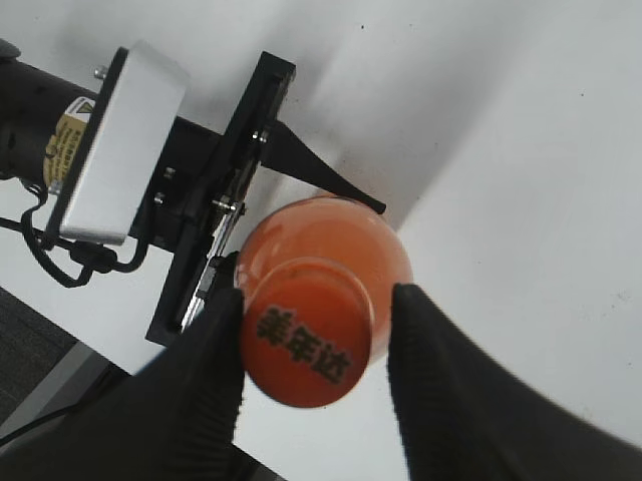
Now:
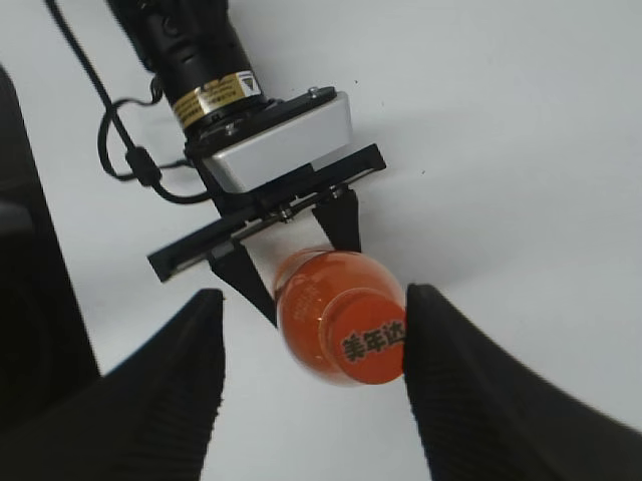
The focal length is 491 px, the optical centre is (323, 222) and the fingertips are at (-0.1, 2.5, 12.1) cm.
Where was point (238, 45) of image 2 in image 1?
[50, 81]
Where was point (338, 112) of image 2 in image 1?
[139, 70]
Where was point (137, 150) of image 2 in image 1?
[77, 245]
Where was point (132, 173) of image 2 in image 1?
[85, 267]
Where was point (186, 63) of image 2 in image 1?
[16, 146]
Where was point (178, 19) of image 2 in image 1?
out of view
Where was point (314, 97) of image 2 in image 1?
[105, 80]
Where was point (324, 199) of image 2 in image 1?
[259, 152]
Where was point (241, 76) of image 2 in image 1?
[72, 110]
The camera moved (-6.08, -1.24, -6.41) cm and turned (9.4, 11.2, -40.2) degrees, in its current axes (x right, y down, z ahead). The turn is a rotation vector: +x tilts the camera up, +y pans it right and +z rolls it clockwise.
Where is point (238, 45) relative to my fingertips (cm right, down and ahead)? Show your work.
Match in image 1: (50, 81)
Lens distortion: small
With the camera's turn undone = (50, 81) rotated by (-9.4, -11.2, 40.2) degrees = (84, -31)
Parallax in x = 84 - 238 = -154 px
Pixels from centre = 84 - 323 = -239 px
Depth = (focal length * move right - pixels from centre * move ahead) / parallax = (491 * (-6.08) - (-239) * (-6.41)) / (-154) = (-2985.28 - 1531.99) / (-154) = -4517.27 / (-154) = 29.3 cm
Right of the camera = (x - centre x) * depth / focal length = (238 - 323) * 29.3 / 491 = -5.1 cm
Down from the camera = (y - centre y) * depth / focal length = (45 - 222) * 29.3 / 491 = -10.6 cm
From the fingertips = (right, down, depth) - fingertips = (-5.1, -10.6, 29.3) - (-0.1, 2.5, 12.1) = (-5.0, -13.1, 17.2) cm
Between the fingers? no
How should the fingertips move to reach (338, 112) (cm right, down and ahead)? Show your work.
Match in image 1: (139, 70)
Lens distortion: small
With the camera's turn undone = (139, 70) rotated by (-9.4, -11.2, 40.2) degrees = (164, 26)
Parallax in x = 164 - 338 = -174 px
Pixels from centre = 164 - 323 = -159 px
Depth = (focal length * move right - pixels from centre * move ahead) / parallax = (491 * (-6.08) - (-159) * (-6.41)) / (-174) = (-2985.28 - 1019.19) / (-174) = -4004.47 / (-174) = 23.0 cm
Right of the camera = (x - centre x) * depth / focal length = (338 - 323) * 23.0 / 491 = 0.7 cm
Down from the camera = (y - centre y) * depth / focal length = (112 - 222) * 23.0 / 491 = -5.2 cm
From the fingertips = (right, down, depth) - fingertips = (0.7, -5.2, 23.0) - (-0.1, 2.5, 12.1) = (0.8, -7.7, 10.9) cm
Between the fingers? no
